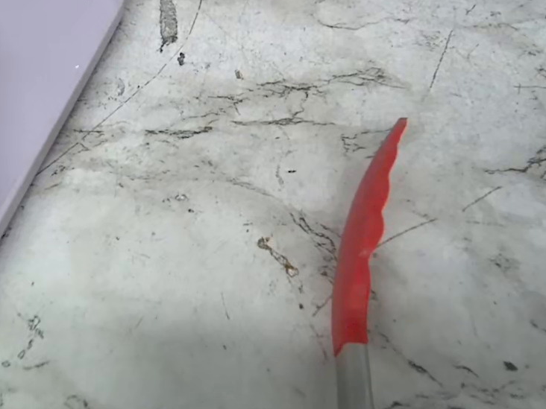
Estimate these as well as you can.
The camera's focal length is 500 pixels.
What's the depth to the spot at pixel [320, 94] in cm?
About 24.8 cm
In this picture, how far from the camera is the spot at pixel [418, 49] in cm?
About 27.7 cm
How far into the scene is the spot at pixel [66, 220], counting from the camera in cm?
About 19.0 cm
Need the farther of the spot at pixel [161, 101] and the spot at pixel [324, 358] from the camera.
The spot at pixel [161, 101]
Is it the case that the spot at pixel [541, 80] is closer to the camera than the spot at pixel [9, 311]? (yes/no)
No
